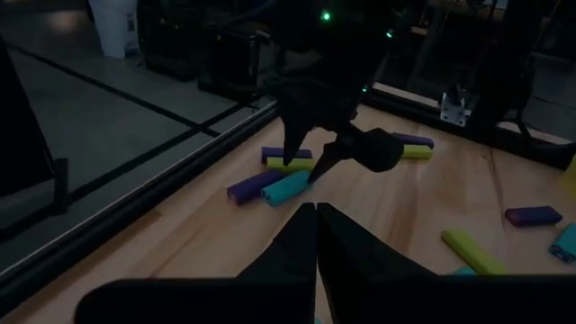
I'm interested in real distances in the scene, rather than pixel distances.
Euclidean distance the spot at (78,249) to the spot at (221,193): 15.4 cm
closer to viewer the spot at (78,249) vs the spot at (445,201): the spot at (78,249)
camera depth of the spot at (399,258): 6.4 cm
